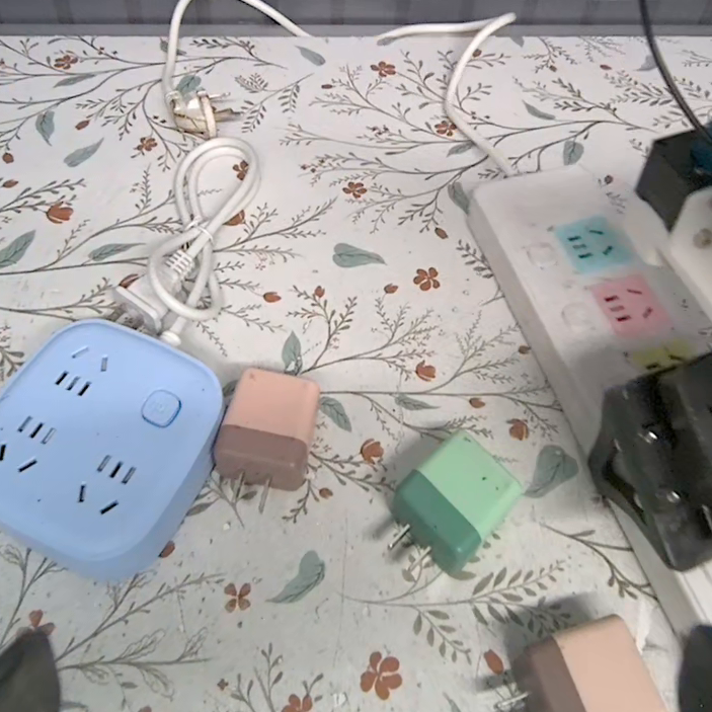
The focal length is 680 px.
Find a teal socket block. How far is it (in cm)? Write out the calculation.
Location: (457, 495)
Opposite edges: (415, 541), (496, 460)
Size in the image = √((496 − 415)² + (541 − 460)²) = 115 px
Real size ≈ 5.0 cm
Depth = focal length × real size ÷ size in the image = 680 × 5.0 ÷ 115 = 29.6 cm
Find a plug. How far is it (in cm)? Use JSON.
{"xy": [584, 681], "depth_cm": 26.3}
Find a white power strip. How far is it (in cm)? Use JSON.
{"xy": [578, 246], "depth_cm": 39.1}
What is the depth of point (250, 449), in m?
0.311
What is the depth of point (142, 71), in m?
0.509
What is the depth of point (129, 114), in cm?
47.9
